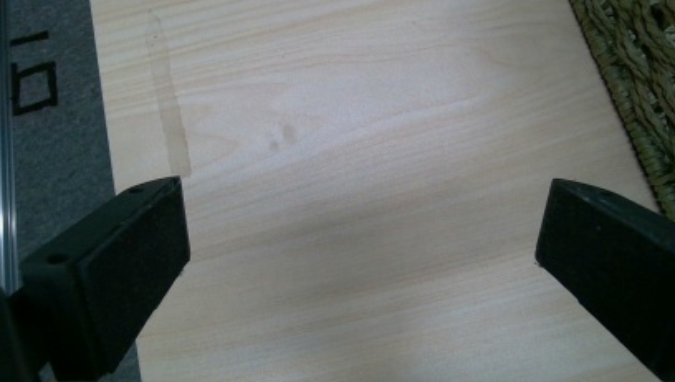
Tell me how far into the scene the spot at x=110, y=30 sits, measured from the camera. Answer in a sentence. Answer: The distance between the lens and the spot at x=110, y=30 is 179 millimeters.
What's the camera depth reading for the spot at x=660, y=151? Answer in a sentence. Answer: The spot at x=660, y=151 appears at a camera distance of 146 millimeters.
Of the spot at x=129, y=71 and the spot at x=584, y=275, which sits deeper in the scene? Answer in a sentence. Answer: For the spot at x=129, y=71 versus the spot at x=584, y=275, the deeper object is the spot at x=129, y=71.
What is the depth value of the spot at x=639, y=35? Answer in a sentence. Answer: Measured from the camera, the spot at x=639, y=35 is 144 millimeters away.
What's the distance from my viewpoint to the spot at x=371, y=217? Answer in a sentence. Answer: The z-distance from the camera to the spot at x=371, y=217 is 158 millimeters.
Between the spot at x=225, y=78 and the spot at x=584, y=275, how far is it? Answer in a sentence. Answer: A string stretched from the spot at x=584, y=275 to the spot at x=225, y=78 would measure 160 millimeters.
From this vantage point, how far off is the spot at x=225, y=78? Answer in a sentence. Answer: From the viewpoint of this photo, the spot at x=225, y=78 is 172 millimeters away.
